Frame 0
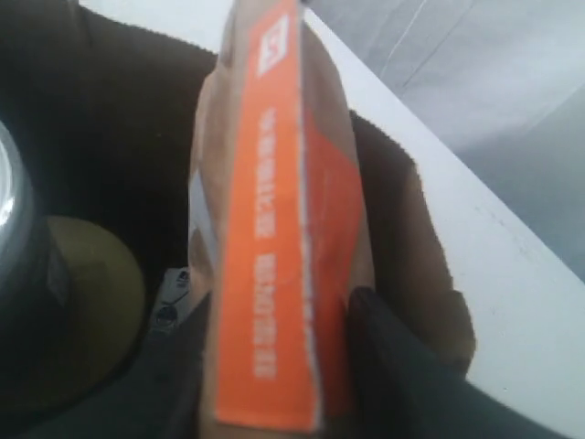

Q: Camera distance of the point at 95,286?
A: 21.3 centimetres
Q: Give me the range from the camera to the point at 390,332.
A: 9.2 centimetres
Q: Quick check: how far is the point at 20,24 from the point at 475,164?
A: 60.6 centimetres
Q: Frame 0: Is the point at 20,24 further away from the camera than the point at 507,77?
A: no
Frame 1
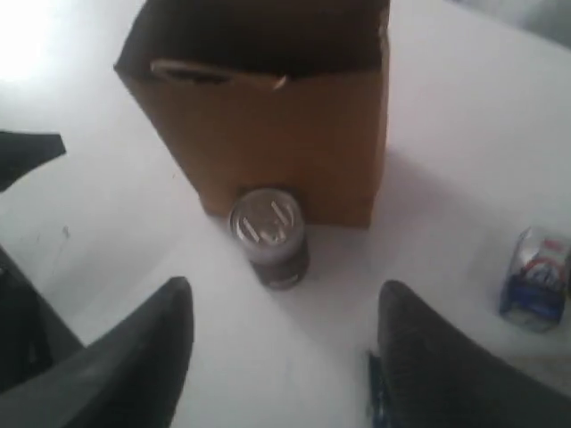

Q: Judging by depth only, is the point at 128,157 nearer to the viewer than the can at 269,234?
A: no
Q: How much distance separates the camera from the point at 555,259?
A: 44.4 centimetres
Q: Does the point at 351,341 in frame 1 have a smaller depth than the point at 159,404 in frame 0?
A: no
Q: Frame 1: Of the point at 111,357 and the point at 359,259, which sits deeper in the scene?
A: the point at 359,259
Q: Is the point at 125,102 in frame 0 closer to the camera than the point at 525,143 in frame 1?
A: yes
